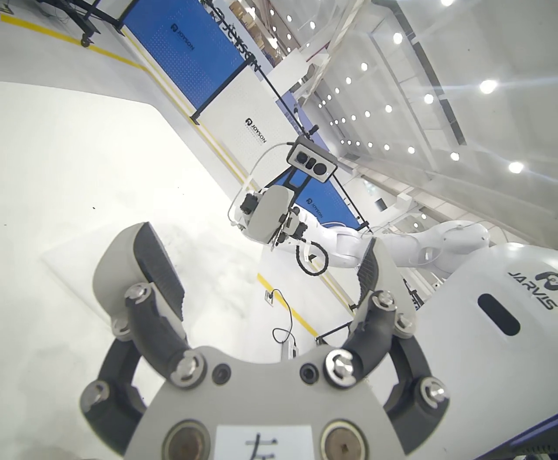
Question: Next: point column 57, row 161 or point column 119, row 79, which is closer to the camera?
Answer: point column 57, row 161

Question: Distance of point column 178, row 44 from the lens, in m?
Answer: 2.61 m

Question: Can you estimate how far point column 57, row 161 is from point column 178, row 44, in m?
Answer: 3.44 m

